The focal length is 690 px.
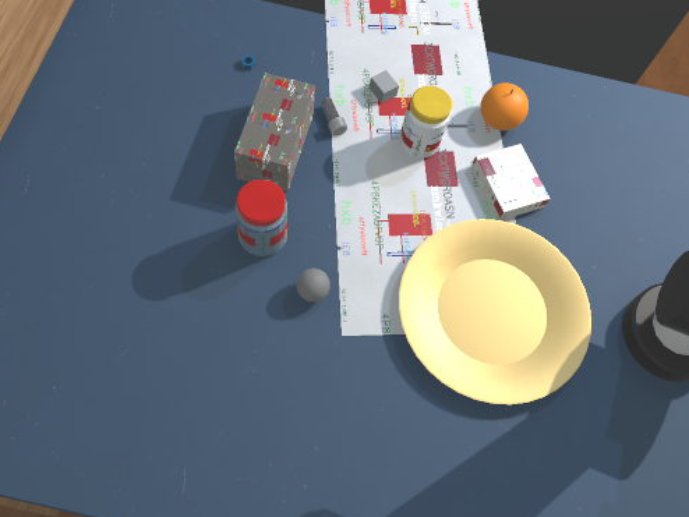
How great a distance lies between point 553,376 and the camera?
0.86 m

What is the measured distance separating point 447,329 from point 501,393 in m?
0.10

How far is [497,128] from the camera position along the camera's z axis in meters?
1.01

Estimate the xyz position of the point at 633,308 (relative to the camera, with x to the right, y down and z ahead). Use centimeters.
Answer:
(37.6, 6.5, 89.4)

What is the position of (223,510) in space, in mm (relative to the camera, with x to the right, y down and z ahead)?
(-135, 284, 789)

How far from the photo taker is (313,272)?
870 mm

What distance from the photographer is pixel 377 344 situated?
88.1 centimetres

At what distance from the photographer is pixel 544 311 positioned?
91.3cm

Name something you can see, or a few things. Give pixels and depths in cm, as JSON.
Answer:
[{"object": "plate", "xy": [494, 311], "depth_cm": 90.8}, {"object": "box", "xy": [509, 181], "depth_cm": 96.3}, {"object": "ball", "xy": [313, 284], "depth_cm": 86.3}, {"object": "jar", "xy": [261, 218], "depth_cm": 82.7}]

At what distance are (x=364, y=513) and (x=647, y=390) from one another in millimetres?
394

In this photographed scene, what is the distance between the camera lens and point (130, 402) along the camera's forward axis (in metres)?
0.83

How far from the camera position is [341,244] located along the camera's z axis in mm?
934

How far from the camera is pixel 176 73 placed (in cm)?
102.6
